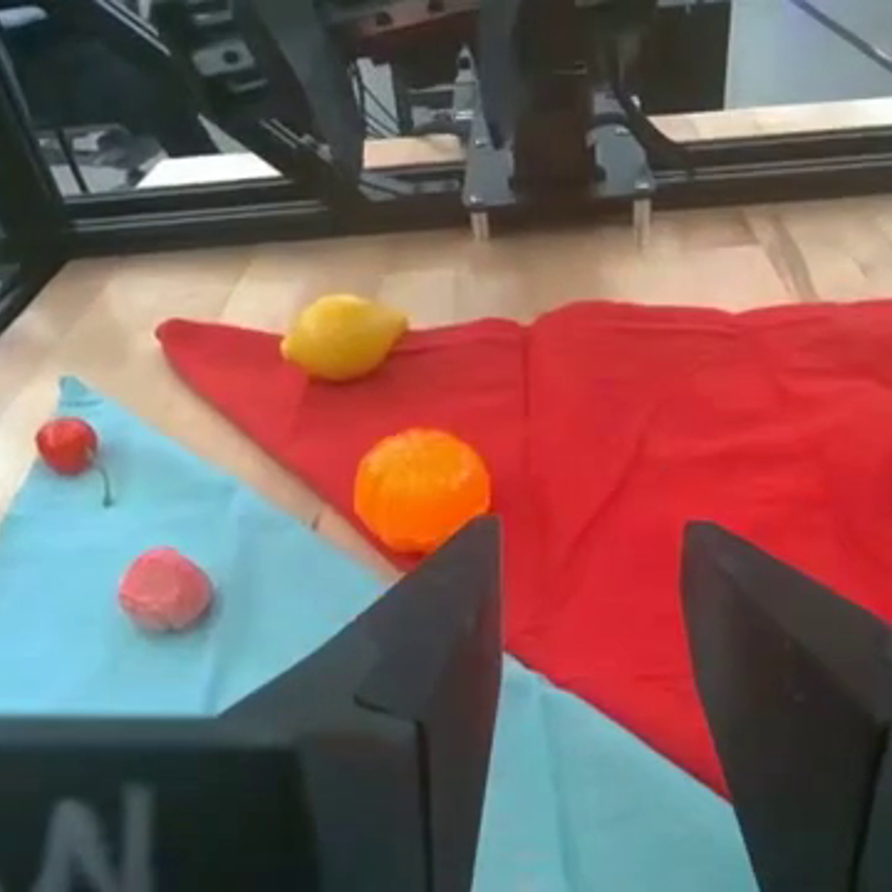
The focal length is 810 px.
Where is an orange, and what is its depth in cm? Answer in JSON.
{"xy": [424, 486], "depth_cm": 30.5}
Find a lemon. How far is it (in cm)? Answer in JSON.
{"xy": [348, 330], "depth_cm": 39.3}
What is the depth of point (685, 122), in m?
0.662
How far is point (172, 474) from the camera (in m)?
0.361
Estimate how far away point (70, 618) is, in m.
0.303
